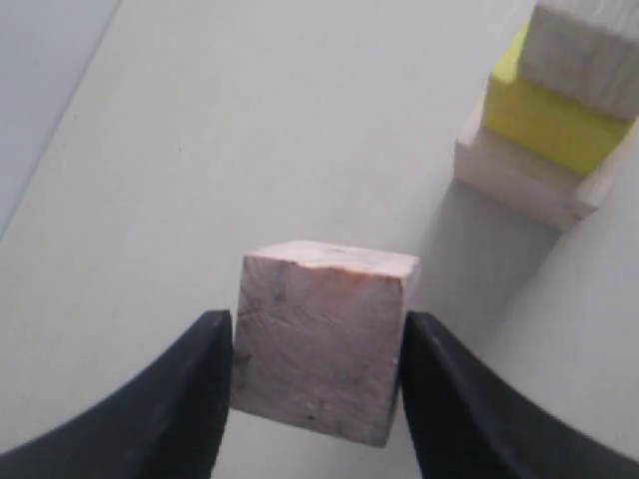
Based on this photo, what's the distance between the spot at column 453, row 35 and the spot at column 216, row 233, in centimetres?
Around 23.4 cm, point to point.
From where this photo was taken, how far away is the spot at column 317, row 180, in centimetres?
37.4 cm.
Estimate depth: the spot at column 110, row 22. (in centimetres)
Close to 44.7 cm.
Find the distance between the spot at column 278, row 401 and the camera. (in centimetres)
11.3 cm, roughly.
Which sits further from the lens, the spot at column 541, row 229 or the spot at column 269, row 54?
The spot at column 269, row 54 is the more distant one.
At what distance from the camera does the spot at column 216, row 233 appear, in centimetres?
38.7 cm.
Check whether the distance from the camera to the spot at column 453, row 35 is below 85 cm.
Yes
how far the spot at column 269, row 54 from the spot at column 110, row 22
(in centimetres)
About 16.0 cm, straight-line.
